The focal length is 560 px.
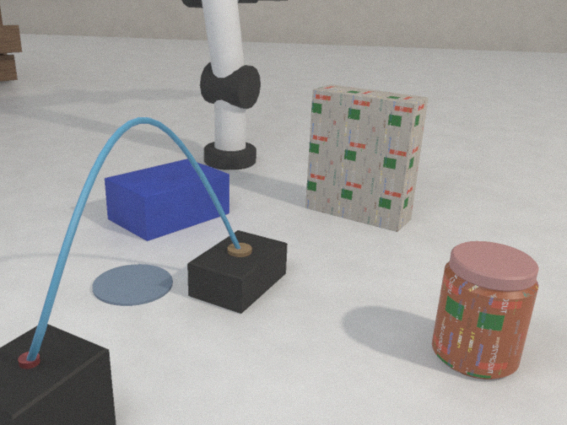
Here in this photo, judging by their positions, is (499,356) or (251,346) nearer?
(499,356)

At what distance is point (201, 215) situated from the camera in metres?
0.871

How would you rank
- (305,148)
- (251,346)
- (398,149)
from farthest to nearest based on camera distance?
(305,148), (398,149), (251,346)

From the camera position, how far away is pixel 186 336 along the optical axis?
0.596 meters

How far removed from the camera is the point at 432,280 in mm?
737

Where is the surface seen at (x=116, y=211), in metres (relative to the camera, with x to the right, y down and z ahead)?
(-0.256, -0.002, 0.846)

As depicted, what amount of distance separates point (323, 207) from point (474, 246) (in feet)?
1.284

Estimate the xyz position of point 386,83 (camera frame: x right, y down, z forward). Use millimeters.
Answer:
(409, -514, 2228)

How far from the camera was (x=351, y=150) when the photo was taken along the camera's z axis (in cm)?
87.5

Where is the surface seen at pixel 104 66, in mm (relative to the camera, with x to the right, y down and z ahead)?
(-777, -634, 2390)

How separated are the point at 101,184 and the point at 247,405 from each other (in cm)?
64.4

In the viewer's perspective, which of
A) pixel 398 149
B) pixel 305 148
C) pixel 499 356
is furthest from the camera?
pixel 305 148

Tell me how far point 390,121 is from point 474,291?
0.371 metres

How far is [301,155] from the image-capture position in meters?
1.249

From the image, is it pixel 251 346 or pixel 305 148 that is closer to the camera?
pixel 251 346

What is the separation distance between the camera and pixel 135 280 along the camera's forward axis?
0.694 metres

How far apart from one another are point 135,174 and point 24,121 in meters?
0.747

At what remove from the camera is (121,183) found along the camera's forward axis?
0.827 meters

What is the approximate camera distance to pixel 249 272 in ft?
2.089

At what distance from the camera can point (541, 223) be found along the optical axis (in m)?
0.935

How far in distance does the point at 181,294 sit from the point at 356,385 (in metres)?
0.248

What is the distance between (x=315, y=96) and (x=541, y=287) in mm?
426
